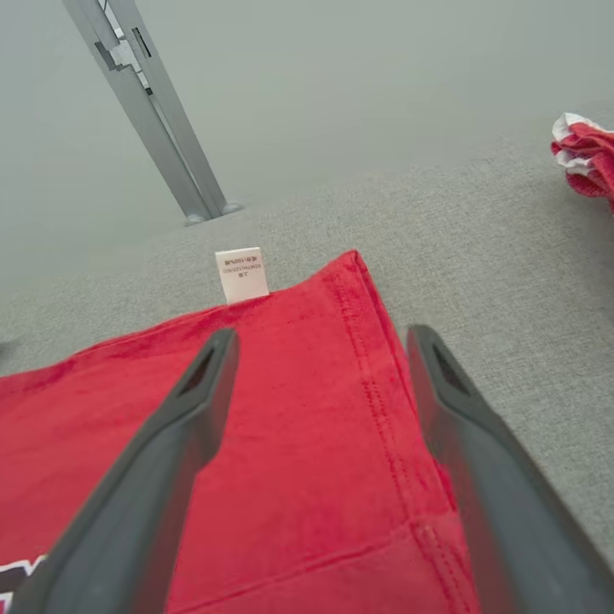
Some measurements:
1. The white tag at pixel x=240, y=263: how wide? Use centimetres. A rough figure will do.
3
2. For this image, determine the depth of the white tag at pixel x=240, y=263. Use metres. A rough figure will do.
0.25
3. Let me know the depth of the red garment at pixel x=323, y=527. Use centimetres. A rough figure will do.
16
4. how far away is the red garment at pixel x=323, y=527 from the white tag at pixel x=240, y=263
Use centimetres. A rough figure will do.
15
